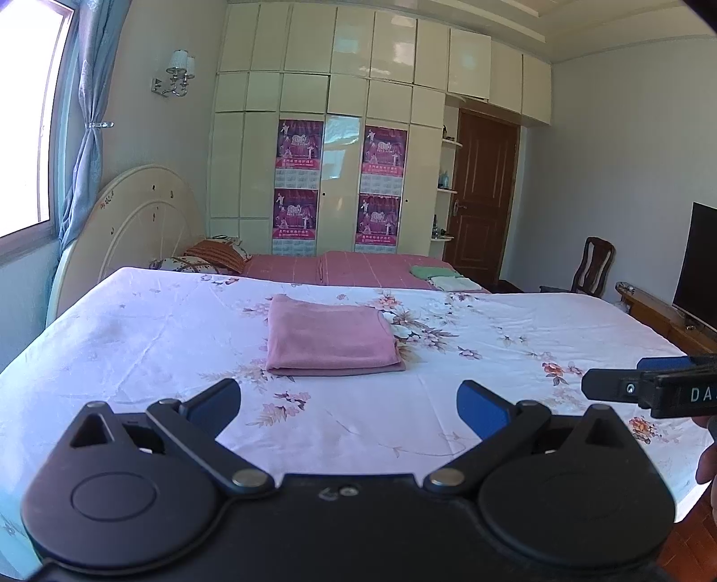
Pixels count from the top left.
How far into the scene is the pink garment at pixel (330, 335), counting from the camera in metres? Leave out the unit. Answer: 0.63
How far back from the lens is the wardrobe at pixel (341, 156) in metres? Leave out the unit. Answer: 2.64
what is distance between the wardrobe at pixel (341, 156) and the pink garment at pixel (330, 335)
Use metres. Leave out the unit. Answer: 2.39
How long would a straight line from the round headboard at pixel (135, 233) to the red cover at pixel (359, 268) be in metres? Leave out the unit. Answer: 1.31
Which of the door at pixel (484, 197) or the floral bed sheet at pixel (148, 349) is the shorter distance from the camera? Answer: floral bed sheet
